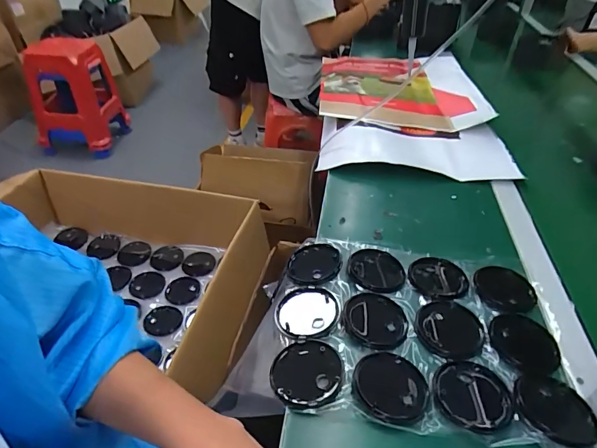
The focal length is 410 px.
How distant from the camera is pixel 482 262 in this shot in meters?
0.574

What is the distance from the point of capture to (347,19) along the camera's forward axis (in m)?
1.399

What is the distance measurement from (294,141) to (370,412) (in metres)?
2.049

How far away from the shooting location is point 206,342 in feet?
3.321

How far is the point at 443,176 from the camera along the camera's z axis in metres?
0.762

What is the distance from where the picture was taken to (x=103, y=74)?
2.188 m

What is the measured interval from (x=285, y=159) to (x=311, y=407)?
91.2 cm

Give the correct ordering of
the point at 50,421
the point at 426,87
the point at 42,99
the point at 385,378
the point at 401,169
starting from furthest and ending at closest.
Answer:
the point at 42,99 → the point at 426,87 → the point at 401,169 → the point at 385,378 → the point at 50,421

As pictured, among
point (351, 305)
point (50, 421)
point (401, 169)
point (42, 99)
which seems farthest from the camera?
point (42, 99)

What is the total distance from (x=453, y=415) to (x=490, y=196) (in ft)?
1.433

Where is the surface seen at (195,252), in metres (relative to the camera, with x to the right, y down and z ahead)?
(-0.253, 0.070, 1.000)

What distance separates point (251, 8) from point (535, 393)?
1687 mm

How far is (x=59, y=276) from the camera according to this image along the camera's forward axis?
33.1 cm

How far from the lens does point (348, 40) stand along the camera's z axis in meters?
1.498

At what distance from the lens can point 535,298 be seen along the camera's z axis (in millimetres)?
520

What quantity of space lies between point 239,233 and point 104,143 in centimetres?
149.6

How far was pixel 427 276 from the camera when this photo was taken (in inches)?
22.46

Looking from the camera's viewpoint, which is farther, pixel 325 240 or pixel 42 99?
pixel 42 99

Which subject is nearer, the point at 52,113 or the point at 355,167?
the point at 355,167

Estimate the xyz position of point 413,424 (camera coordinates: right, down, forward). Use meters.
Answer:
(0.110, 0.192, 0.391)

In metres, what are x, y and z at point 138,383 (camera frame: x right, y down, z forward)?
(-0.138, 0.138, 0.351)

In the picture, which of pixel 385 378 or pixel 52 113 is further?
pixel 52 113

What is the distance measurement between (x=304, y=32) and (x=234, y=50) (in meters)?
0.455
